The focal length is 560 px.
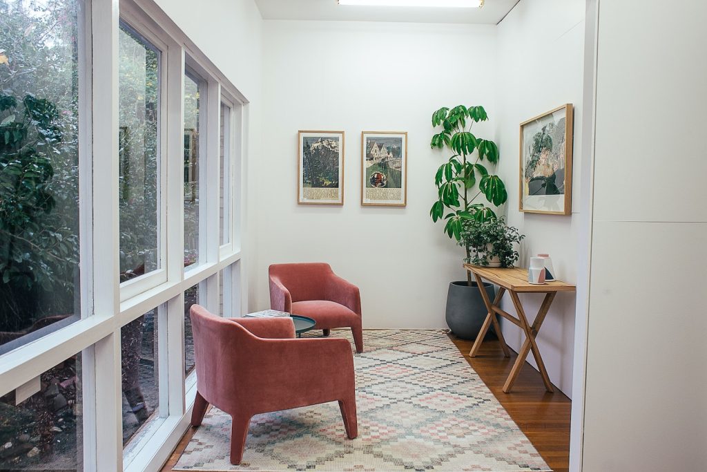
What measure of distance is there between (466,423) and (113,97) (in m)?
2.60

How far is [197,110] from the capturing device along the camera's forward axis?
375cm

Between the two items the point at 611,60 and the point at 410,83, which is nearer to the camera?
the point at 611,60

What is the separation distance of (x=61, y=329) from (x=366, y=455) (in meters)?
1.65

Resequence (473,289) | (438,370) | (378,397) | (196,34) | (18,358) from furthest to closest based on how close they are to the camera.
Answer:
(473,289) → (438,370) → (378,397) → (196,34) → (18,358)

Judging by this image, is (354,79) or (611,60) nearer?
(611,60)

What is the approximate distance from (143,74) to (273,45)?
10.3 ft

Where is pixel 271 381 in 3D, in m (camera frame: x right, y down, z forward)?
(-0.41, 0.73, 2.78)

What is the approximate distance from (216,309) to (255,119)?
213 centimetres

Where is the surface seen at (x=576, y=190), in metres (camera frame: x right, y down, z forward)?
(1.56, -0.32, 3.88)

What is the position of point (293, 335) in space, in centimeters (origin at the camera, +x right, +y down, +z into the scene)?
(-32, 54, 302)

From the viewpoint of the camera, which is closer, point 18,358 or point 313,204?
point 18,358

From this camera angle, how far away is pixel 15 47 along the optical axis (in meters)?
1.64

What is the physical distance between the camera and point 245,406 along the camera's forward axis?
2734mm

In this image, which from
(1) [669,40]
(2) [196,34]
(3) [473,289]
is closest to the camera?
(1) [669,40]

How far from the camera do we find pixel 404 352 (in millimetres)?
4941

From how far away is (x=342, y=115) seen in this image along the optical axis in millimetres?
5754

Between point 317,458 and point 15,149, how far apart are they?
201 centimetres

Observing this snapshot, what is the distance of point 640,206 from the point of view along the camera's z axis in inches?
93.7

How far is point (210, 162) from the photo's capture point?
394 centimetres

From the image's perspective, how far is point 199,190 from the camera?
388 cm

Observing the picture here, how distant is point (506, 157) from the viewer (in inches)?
213

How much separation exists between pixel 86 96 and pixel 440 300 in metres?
4.40
